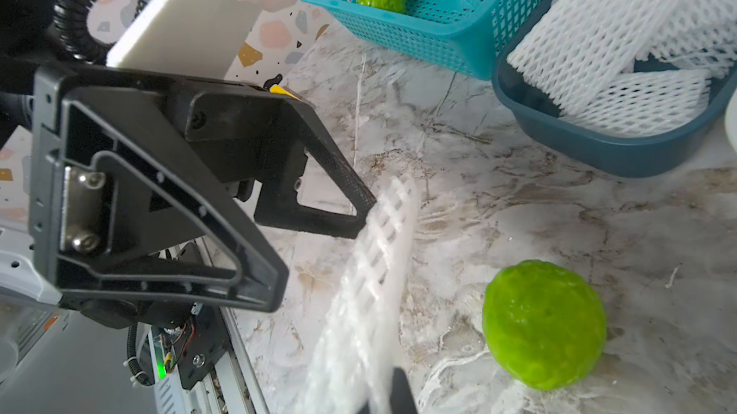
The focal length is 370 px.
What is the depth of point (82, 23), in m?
0.139
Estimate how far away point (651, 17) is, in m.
0.258
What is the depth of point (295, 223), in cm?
19.1
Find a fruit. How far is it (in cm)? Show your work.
Pixel: (541, 308)
Edge pixels: (487, 345), (600, 302)
Apparent size = sqrt((600 - 487)^2 + (345 - 302)^2) = 121 px
Actual size: about 7.2 cm
Distance = focal length * actual size / apparent size = 370 * 7.2 / 121 = 22.0 cm
